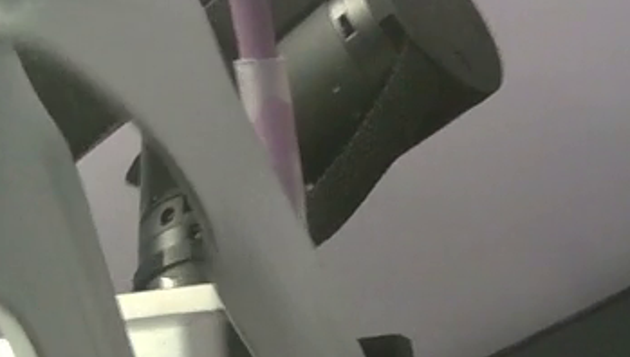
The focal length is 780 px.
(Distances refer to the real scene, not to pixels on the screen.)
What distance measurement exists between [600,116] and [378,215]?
9.00 inches

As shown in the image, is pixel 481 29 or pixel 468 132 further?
pixel 468 132

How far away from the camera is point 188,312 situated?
13.9 cm

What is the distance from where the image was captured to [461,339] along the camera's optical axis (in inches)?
30.78

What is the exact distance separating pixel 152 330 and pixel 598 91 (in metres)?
0.662

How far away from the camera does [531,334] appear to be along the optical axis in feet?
2.342

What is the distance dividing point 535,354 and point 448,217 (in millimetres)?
149

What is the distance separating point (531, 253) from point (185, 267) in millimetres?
610

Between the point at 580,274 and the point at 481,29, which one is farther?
the point at 580,274

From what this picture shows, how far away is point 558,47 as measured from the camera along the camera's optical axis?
2.310ft

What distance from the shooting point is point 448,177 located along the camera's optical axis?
0.727 metres

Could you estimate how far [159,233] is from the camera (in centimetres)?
22.2

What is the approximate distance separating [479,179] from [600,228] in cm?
14.0

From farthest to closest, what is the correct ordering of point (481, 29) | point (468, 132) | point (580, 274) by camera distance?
1. point (580, 274)
2. point (468, 132)
3. point (481, 29)

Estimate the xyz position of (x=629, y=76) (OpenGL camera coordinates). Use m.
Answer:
(0.292, 0.095, -0.721)

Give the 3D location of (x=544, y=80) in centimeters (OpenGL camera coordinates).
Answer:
(21.0, 9.0, -71.1)

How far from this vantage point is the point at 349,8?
0.665 ft

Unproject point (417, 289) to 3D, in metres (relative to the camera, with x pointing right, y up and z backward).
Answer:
(0.101, -0.108, -0.757)

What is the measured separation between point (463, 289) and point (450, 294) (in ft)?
0.044

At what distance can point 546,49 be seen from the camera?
0.702 metres

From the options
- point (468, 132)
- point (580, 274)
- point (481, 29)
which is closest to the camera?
point (481, 29)

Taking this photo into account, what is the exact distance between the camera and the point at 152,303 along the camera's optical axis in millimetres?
143
